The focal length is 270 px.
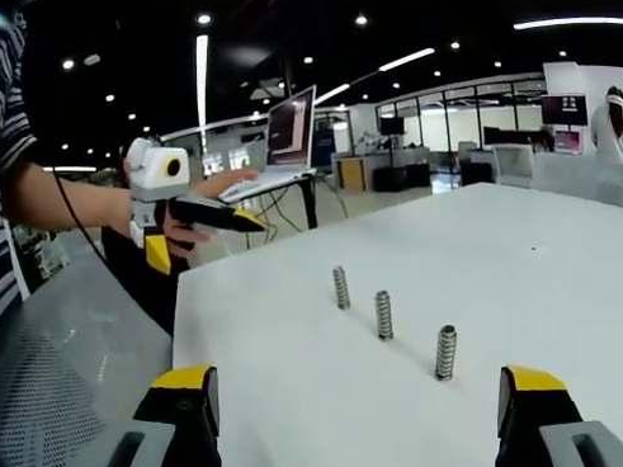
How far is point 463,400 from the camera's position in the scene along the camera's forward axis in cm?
16.1

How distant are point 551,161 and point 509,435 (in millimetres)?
1216

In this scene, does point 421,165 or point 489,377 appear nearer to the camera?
point 489,377

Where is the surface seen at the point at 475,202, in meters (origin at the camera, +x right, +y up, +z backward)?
(0.512, 0.108, -0.735)

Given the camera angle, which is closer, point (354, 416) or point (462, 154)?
point (354, 416)

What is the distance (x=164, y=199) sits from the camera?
315 mm

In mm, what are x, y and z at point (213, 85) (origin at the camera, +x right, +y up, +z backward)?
(-1879, 2728, -4208)

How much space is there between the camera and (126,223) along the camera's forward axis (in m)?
0.30

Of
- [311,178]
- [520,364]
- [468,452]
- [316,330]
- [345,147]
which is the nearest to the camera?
[468,452]

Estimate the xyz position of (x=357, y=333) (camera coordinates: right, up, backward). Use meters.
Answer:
(0.050, -0.113, -0.288)

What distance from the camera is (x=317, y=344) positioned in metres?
0.28

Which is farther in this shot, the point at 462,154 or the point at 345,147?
the point at 345,147

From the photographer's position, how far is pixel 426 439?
0.14 meters

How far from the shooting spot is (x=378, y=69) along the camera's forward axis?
4441mm

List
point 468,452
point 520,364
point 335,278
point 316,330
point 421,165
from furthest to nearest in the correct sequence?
1. point 421,165
2. point 335,278
3. point 316,330
4. point 520,364
5. point 468,452

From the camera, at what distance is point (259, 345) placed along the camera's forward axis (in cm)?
29.9

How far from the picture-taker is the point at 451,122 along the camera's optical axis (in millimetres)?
4815

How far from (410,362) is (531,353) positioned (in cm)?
12.7

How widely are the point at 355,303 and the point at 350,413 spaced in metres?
0.17

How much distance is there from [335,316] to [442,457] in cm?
22.1

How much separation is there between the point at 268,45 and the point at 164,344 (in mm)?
4442

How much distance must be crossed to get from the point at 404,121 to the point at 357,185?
5.441 feet

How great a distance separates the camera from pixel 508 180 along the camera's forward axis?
1.97 m
